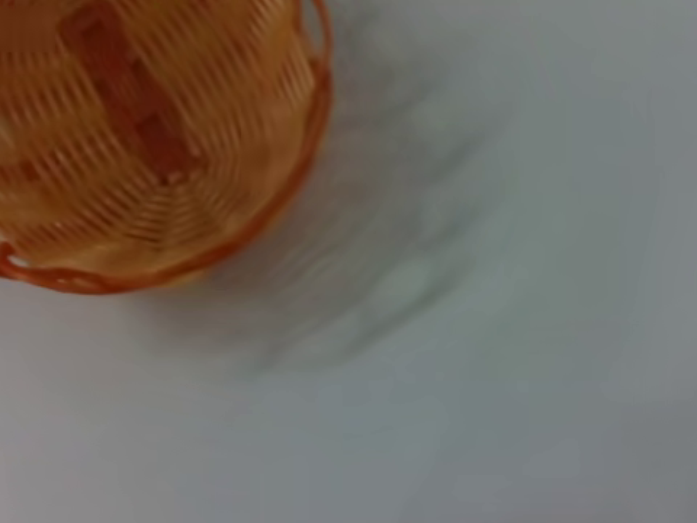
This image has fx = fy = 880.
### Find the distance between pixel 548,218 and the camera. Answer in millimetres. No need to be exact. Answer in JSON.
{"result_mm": 280}

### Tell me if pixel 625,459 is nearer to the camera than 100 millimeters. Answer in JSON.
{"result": false}

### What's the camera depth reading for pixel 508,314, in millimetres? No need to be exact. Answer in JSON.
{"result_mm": 272}

